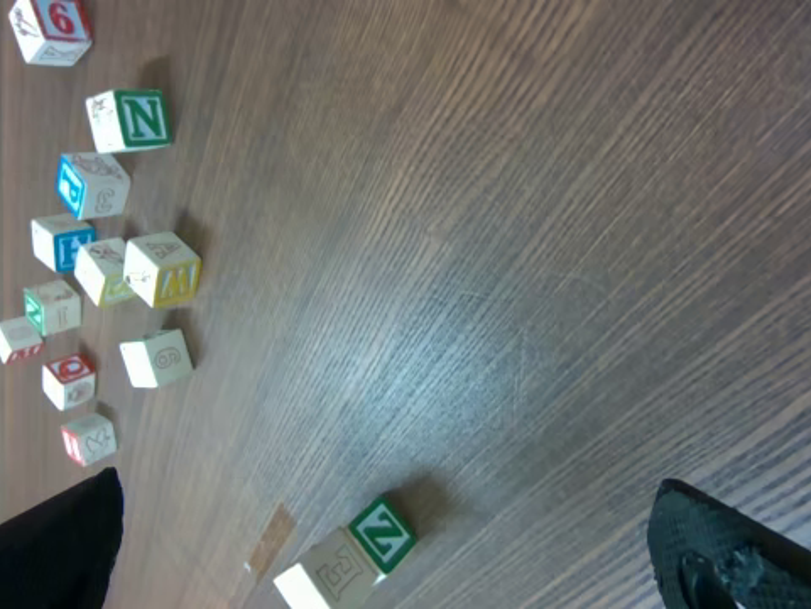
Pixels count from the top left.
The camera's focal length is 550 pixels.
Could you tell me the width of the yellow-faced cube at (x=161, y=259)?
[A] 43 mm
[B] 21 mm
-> [A]
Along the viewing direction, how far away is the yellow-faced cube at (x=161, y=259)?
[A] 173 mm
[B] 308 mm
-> [B]
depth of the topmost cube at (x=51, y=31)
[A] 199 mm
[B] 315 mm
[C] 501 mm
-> [B]
